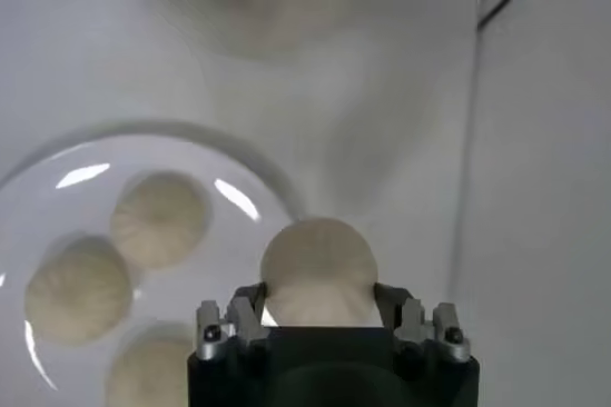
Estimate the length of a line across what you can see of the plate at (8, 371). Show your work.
True span ≈ 19.9 cm
Edge pixels: (13, 179), (140, 334)
Span in pixels = √((140 − 13)² + (334 − 179)²) = 200 px
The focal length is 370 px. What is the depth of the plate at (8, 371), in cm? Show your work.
Depth = focal length × true span ÷ span in pixels = 370 × 19.9 ÷ 200 = 36.8 cm
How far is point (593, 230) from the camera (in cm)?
27.7
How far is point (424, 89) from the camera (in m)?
0.48
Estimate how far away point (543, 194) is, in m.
0.33
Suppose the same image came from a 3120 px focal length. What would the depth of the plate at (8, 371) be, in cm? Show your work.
Depth = focal length × true span ÷ span in pixels = 3120 × 19.9 ÷ 200 = 310.4 cm
